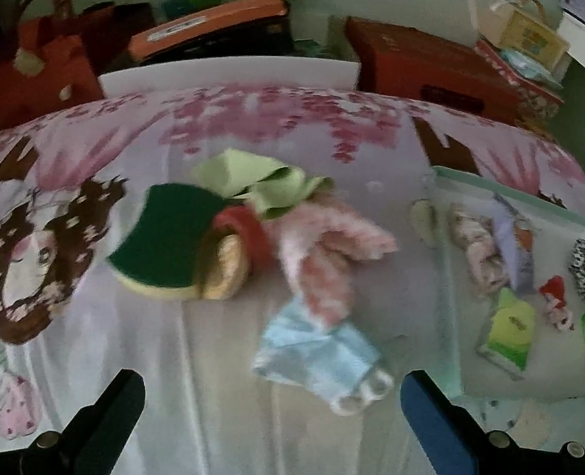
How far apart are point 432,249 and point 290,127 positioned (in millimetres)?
213

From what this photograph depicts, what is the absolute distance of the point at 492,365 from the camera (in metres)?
0.22

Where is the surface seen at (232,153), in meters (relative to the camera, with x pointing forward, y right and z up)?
(0.312, -0.059, 0.086)

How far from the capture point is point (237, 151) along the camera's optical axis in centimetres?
31.1

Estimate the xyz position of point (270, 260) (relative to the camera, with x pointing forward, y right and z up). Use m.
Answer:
(0.225, -0.016, -0.016)

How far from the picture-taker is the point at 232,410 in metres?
0.19

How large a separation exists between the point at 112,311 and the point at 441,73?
1.980 feet

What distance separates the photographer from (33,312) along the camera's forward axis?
21.1cm

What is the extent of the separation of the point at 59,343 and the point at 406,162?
0.40 meters

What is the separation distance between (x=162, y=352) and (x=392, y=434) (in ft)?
0.59

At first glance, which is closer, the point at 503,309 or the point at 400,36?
the point at 503,309

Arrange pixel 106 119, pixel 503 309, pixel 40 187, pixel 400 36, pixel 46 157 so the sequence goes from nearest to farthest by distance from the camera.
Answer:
pixel 503 309, pixel 40 187, pixel 46 157, pixel 106 119, pixel 400 36

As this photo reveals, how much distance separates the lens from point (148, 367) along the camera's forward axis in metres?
0.20

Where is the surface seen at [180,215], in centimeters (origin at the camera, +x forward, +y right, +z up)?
(24.4, -8.9, 1.9)

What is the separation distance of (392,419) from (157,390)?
0.17 metres

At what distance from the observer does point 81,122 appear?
368 millimetres

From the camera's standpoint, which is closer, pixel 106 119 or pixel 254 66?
pixel 106 119

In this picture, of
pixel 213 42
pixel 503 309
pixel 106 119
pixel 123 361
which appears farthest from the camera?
pixel 213 42

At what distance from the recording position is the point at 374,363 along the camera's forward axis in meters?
0.19

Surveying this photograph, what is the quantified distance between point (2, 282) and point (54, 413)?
15.8 centimetres

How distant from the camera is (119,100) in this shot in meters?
0.40

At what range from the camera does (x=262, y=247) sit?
0.726ft

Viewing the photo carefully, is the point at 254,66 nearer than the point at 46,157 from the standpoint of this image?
No
